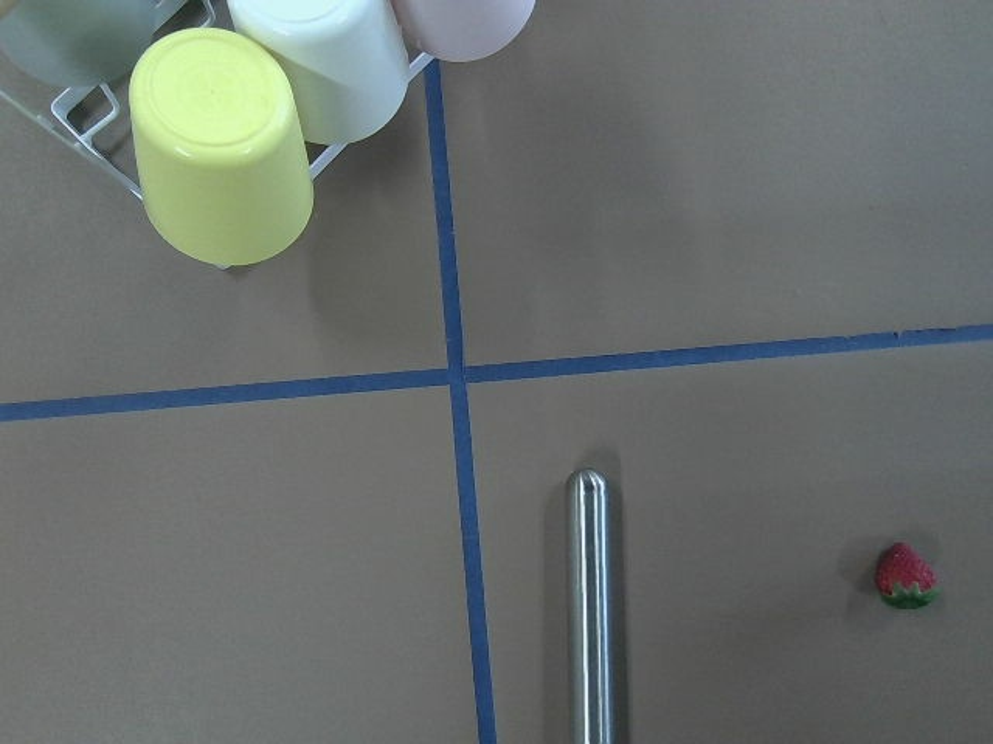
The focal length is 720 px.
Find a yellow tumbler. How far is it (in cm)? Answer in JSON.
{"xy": [219, 140], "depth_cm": 26.2}
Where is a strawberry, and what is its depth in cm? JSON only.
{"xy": [905, 580], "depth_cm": 39.9}
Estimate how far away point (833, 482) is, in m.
0.425
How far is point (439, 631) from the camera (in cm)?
40.8
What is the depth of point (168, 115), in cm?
25.7
